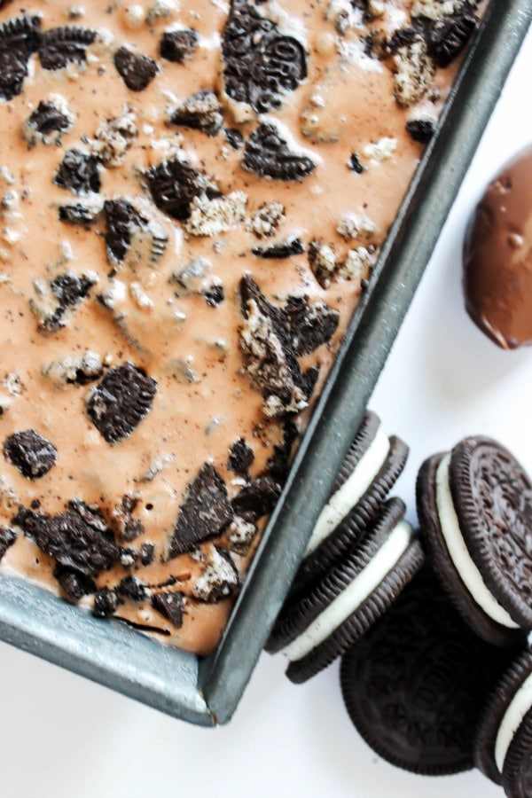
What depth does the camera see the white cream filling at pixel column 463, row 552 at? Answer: 30 centimeters.
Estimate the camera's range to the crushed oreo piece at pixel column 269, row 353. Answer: 27 centimeters.
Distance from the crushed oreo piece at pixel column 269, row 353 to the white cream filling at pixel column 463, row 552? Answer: 7 centimeters.
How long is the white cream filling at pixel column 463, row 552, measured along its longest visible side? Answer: 4 centimeters.
